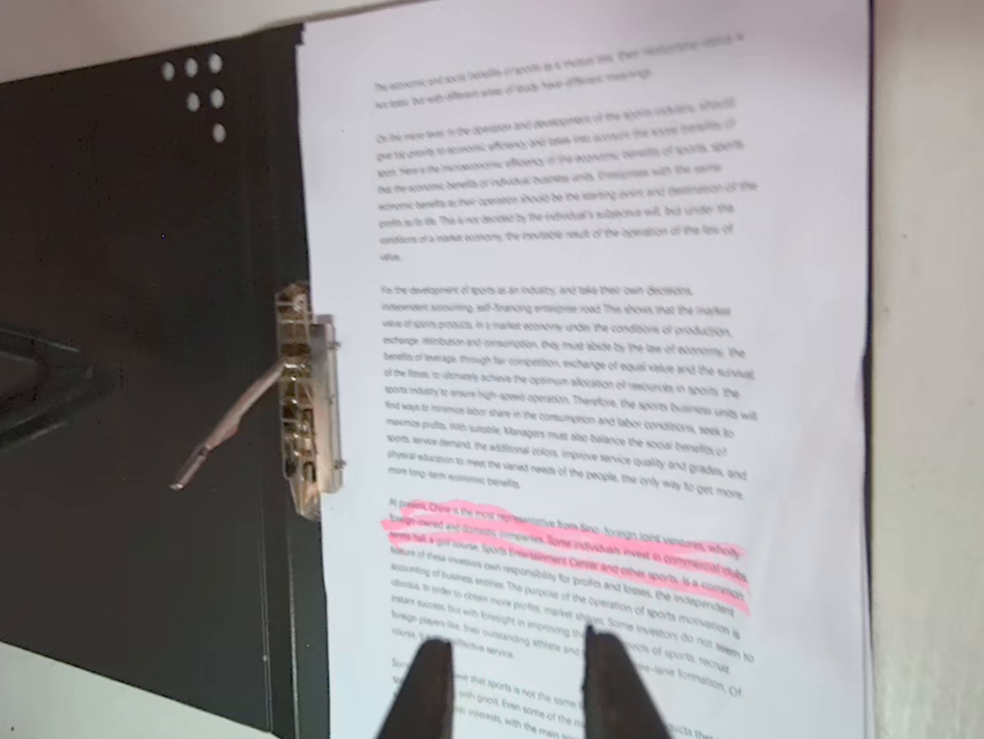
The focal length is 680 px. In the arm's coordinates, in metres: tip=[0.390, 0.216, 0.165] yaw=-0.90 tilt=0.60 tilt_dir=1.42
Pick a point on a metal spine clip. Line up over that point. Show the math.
Metal spine clip: at (309, 350)
Spot straight below the gripper: (697, 418)
Offset right in the image ≈ -0.168 m
Offset up in the image ≈ 0.016 m
Image right, in the arm's axes = (cos(yaw), sin(yaw)) = (cos(-0.90), sin(-0.90)) = (0.622, -0.783)
Image up, in the arm's axes = (-sin(yaw), cos(yaw)) = (0.783, 0.622)
Move = offset right * image right + offset up * image up = -0.168 * (0.622, -0.783) + 0.016 * (0.783, 0.622) = (-0.092, 0.141) m
New position = tip + move = (0.390, 0.216) + (-0.092, 0.141) = (0.298, 0.357) m
Length of the move = sqrt((-0.092)^2 + 0.141^2) = 0.168 m
Lined up already (within 0.02 m)? 0.168 >= 0.02, so no
